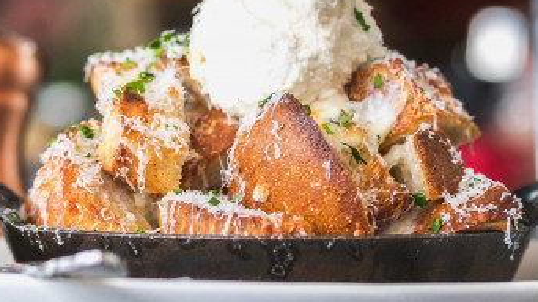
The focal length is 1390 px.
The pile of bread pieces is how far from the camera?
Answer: 49.2cm
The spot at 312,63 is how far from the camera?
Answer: 52.5cm
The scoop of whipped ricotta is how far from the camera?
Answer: 53.0cm
